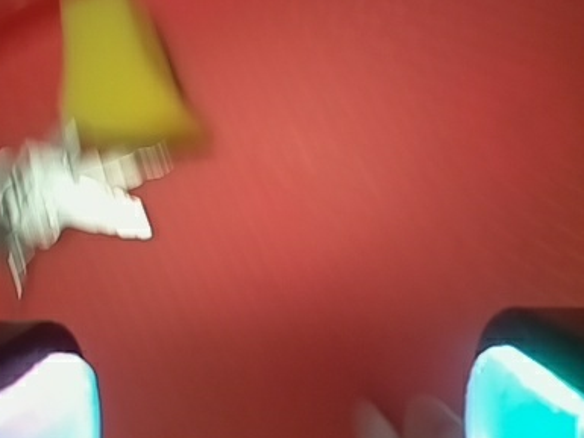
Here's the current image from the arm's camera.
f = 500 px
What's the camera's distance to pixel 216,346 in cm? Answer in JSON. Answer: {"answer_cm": 18.9}
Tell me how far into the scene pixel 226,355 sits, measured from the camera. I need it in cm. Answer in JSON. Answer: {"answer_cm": 18.9}
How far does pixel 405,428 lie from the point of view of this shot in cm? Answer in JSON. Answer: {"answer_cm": 19.0}
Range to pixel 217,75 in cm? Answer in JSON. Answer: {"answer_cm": 19.3}
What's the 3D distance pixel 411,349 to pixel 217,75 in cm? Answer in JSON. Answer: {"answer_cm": 12.8}
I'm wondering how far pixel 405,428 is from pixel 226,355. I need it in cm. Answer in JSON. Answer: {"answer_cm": 7.1}
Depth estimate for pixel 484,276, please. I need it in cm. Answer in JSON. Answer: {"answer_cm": 19.2}
